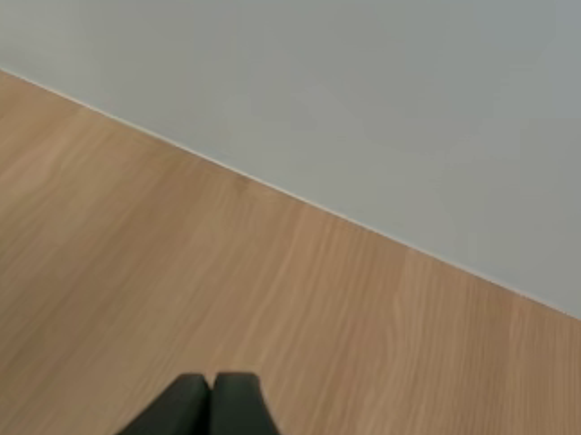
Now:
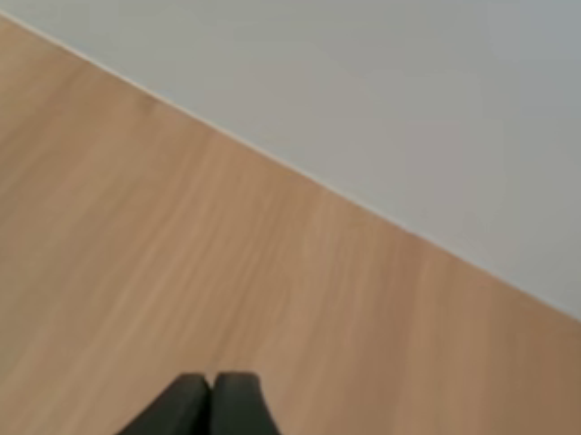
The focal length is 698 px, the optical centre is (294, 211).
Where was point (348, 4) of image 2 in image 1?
[418, 79]
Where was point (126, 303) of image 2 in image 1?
[239, 365]
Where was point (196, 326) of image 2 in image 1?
[303, 383]
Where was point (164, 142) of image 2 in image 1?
[259, 217]
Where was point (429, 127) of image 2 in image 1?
[504, 184]
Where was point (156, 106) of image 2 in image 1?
[250, 185]
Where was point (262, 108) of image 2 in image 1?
[346, 179]
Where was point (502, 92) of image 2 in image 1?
[571, 145]
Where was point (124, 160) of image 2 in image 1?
[226, 236]
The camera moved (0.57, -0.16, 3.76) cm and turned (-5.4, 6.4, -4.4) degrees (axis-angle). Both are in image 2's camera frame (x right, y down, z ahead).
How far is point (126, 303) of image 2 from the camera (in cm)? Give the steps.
In image 1: (239, 365)
Lens distortion: small
With the camera's turn undone = (239, 365) rotated by (5.4, -6.4, 4.4) degrees = (152, 291)
Parallax in x = 152 - 126 = 26 px
Pixels from centre = 152 - 294 = -142 px
Depth = (focal length · move right - pixels from centre · move ahead) / parallax = (698 · 0.57 - (-142) · 3.76) / 26 = (397.86 - (-533.92)) / 26 = 931.78 / 26 = 35.8 cm
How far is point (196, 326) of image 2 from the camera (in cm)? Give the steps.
In image 1: (303, 383)
Lens distortion: small
With the camera's turn undone = (303, 383) rotated by (5.4, -6.4, 4.4) degrees = (215, 313)
Parallax in x = 215 - 196 = 19 px
Pixels from centre = 215 - 294 = -79 px
Depth = (focal length · move right - pixels from centre · move ahead) / parallax = (698 · 0.57 - (-79) · 3.76) / 19 = (397.86 - (-297.04)) / 19 = 694.9 / 19 = 36.6 cm
